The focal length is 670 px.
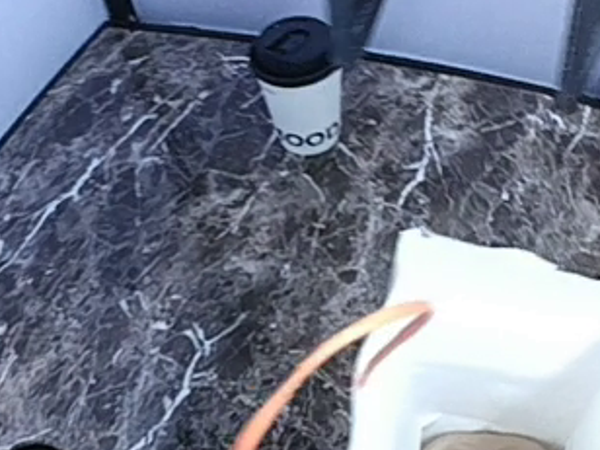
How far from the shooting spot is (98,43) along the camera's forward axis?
862 mm

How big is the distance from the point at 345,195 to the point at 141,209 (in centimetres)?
20.5

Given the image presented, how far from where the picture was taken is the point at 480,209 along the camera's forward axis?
60.7 cm

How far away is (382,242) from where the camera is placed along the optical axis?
1.956ft

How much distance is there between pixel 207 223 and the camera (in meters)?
0.636

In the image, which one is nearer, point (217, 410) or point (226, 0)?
point (217, 410)

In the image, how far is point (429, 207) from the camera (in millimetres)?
615

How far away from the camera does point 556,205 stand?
599mm

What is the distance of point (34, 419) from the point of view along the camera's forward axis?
52.6 cm

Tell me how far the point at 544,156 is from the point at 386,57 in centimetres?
27.9

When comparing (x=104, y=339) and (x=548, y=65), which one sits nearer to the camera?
(x=104, y=339)

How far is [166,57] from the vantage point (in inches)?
32.12

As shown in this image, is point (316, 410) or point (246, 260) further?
point (246, 260)

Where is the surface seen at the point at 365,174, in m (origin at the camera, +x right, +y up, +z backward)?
(0.064, 0.049, -0.651)

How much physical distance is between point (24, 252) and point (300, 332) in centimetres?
30.4

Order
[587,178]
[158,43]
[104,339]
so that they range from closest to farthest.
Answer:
[104,339] < [587,178] < [158,43]

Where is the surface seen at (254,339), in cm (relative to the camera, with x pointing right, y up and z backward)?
(-3.8, -9.6, -55.1)

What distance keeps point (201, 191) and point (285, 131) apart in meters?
0.103

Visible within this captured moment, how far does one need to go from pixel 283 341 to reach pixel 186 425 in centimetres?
10.6

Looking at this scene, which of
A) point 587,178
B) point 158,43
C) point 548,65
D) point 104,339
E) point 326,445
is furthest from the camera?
point 158,43

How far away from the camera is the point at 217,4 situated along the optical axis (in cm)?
88.8

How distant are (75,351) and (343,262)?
9.96 inches

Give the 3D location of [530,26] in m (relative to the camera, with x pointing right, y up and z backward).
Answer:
(0.265, 0.232, -0.721)
